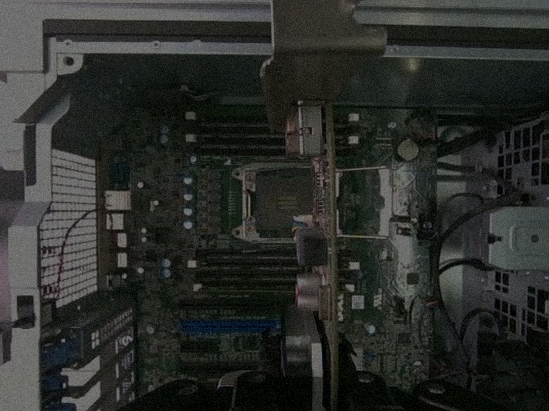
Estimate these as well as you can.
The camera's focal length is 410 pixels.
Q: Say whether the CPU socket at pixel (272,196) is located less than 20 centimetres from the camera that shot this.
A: No
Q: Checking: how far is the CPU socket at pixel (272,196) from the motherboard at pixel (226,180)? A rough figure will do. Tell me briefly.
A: About 5 centimetres.
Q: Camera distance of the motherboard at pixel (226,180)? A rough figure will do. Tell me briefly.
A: 38 centimetres from the camera.
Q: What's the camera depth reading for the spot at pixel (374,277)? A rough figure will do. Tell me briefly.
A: 38 centimetres from the camera.
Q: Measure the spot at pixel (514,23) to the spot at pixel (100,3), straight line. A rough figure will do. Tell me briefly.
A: Around 24 centimetres, point to point.
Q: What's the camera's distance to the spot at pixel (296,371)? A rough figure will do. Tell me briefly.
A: Estimated at 11 centimetres.
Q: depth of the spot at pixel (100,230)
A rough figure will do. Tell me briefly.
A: Close to 35 centimetres.
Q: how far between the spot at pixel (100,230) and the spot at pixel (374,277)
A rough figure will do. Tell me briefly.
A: approx 25 centimetres
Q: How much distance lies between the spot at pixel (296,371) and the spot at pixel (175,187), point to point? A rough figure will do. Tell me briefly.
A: ~30 centimetres
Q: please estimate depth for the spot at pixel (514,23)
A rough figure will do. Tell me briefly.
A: I'd say 24 centimetres.
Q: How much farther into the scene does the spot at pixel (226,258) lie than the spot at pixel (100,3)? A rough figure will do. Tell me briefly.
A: Estimated 14 centimetres.
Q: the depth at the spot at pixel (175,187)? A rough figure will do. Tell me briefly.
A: 38 centimetres.
